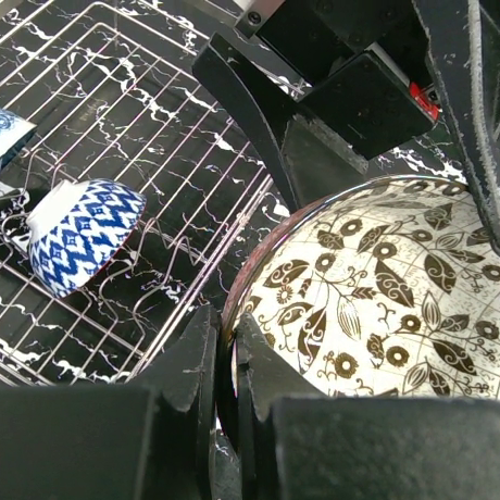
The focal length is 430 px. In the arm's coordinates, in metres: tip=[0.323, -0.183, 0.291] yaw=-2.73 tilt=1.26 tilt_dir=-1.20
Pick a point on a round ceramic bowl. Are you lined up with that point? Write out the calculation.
Round ceramic bowl: at (85, 220)
Spot straight below the gripper: (229, 319)
Error right in the picture ≈ -0.091 m
Error up in the picture ≈ 0.113 m
Picture right, in the arm's axes = (cos(yaw), sin(yaw)) = (cos(-2.73), sin(-2.73)) = (-0.916, -0.400)
Picture up, in the arm's axes = (-sin(yaw), cos(yaw)) = (0.400, -0.916)
Move = error right × picture right + error up × picture up = -0.091 × (-0.916, -0.400) + 0.113 × (0.400, -0.916) = (0.129, -0.067) m
New position = tip + move = (0.323, -0.183) + (0.129, -0.067) = (0.452, -0.250) m
Length of the move = √(0.129² + (-0.067)²) = 0.145 m
Lined up (within 0.02 m)? 0.145 ≥ 0.02, so no
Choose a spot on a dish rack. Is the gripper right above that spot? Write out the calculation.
Dish rack: at (109, 92)
Spot straight below the gripper: (229, 319)
Error right in the picture ≈ -0.117 m
Error up in the picture ≈ 0.345 m
Picture right, in the arm's axes = (cos(yaw), sin(yaw)) = (cos(-2.73), sin(-2.73)) = (-0.916, -0.400)
Picture up, in the arm's axes = (-sin(yaw), cos(yaw)) = (0.400, -0.916)
Move = error right × picture right + error up × picture up = -0.117 × (-0.916, -0.400) + 0.345 × (0.400, -0.916) = (0.245, -0.269) m
New position = tip + move = (0.323, -0.183) + (0.245, -0.269) = (0.568, -0.452) m
Length of the move = √(0.245² + (-0.269)²) = 0.364 m
Lined up (within 0.02 m)? 0.364 ≥ 0.02, so no
